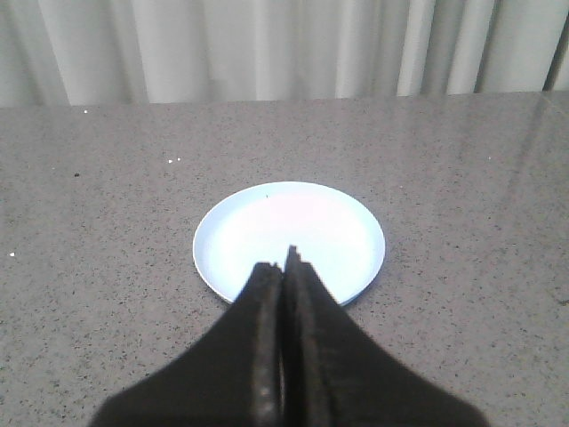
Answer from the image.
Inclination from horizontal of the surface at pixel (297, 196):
34°
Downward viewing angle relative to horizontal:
39°
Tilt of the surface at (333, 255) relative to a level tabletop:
2°
